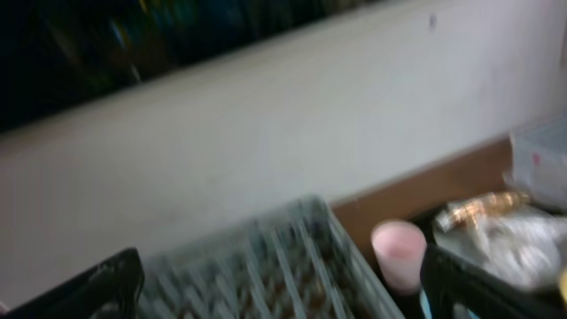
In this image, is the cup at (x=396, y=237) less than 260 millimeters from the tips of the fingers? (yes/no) no
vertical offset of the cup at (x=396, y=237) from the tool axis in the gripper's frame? down by 250 millimeters
